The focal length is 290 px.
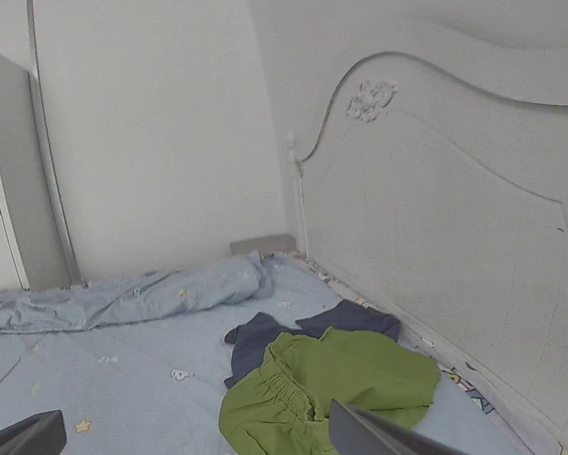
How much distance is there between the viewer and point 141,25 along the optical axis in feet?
5.287

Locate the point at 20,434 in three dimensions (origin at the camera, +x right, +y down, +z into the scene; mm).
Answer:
(-67, 55, 41)

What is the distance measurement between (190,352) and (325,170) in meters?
0.773

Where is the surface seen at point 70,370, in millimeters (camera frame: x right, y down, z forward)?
(-511, 350, 512)

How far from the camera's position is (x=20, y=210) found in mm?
1178

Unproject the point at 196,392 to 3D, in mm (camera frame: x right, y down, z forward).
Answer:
(-156, 321, 483)

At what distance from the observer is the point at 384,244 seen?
779mm

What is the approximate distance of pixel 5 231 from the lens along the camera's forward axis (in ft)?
3.484

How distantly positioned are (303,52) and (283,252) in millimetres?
930

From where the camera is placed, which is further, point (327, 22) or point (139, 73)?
point (139, 73)

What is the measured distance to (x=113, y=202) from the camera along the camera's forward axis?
5.557ft

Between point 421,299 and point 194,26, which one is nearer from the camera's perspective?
point 421,299

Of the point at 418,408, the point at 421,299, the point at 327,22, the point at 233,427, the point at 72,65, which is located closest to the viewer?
the point at 233,427

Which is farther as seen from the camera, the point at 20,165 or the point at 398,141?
the point at 20,165

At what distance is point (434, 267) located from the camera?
23.68 inches

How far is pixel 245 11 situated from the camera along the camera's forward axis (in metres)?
1.788

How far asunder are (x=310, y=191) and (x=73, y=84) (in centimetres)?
173.3

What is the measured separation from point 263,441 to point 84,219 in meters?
1.922

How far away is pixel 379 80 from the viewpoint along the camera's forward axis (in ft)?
2.201

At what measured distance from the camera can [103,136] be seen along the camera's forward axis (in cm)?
162.9

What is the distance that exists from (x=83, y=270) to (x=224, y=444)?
1.872 metres

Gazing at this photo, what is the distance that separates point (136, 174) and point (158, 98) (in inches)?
21.22

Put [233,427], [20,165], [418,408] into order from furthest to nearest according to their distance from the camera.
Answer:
[20,165], [418,408], [233,427]
